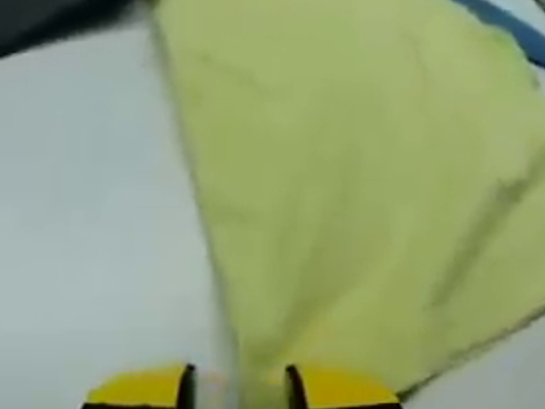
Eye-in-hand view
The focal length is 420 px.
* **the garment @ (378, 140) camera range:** 20.9 cm.
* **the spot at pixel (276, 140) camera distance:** 18.7 cm.
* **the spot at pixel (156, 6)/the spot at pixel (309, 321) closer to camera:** The spot at pixel (309, 321).
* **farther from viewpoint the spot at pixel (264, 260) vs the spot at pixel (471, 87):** The spot at pixel (471, 87).
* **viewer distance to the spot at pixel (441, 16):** 32.8 cm.
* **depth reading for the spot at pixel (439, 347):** 15.6 cm.
